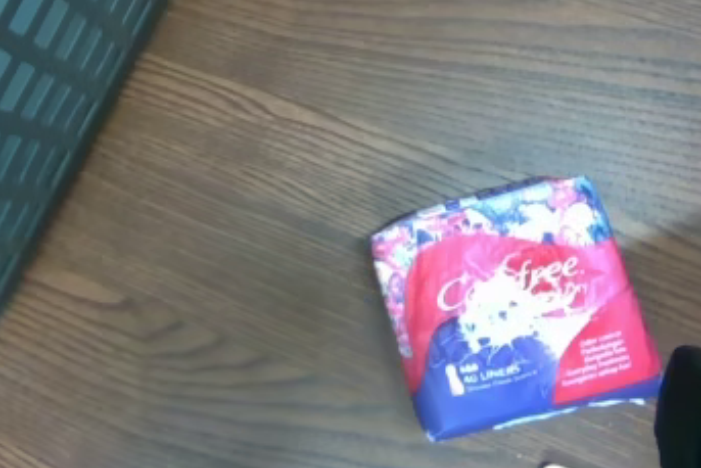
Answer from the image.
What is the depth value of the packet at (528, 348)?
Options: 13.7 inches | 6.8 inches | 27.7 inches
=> 13.7 inches
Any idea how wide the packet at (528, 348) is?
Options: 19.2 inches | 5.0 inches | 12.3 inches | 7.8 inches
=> 5.0 inches
